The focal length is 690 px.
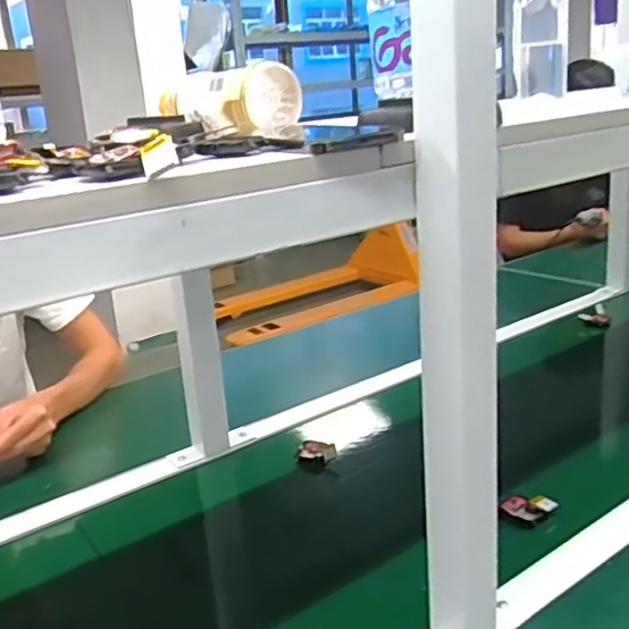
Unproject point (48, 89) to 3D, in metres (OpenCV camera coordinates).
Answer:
(-1.043, -0.884, 2.624)

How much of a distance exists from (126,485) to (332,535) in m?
0.830

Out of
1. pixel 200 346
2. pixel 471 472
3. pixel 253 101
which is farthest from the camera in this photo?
pixel 200 346

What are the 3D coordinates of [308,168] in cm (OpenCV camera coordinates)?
(-0.4, -9.1, 42.6)

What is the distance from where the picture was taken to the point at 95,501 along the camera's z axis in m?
0.829

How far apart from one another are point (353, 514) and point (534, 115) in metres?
0.955

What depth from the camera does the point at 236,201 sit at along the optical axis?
1.309 feet

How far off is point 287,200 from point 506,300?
4.172 feet

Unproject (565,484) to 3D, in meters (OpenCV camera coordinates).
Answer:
(0.542, 0.366, 1.533)

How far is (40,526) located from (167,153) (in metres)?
0.596

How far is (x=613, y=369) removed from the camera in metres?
1.426

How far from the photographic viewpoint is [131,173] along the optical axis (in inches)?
14.47

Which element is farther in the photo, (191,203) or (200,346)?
(200,346)

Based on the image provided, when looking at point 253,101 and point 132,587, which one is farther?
point 132,587

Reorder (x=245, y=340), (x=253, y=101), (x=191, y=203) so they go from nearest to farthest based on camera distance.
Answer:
(x=191, y=203) → (x=253, y=101) → (x=245, y=340)

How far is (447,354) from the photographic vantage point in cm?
50.5

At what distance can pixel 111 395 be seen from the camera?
114.7 cm

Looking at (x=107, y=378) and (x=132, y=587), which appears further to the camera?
(x=107, y=378)

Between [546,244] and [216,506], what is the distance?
1147 mm

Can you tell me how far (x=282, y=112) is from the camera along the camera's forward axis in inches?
24.97

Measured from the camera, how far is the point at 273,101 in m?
0.627

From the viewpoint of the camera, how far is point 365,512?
1503 mm

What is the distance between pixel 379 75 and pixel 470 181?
18.4 cm
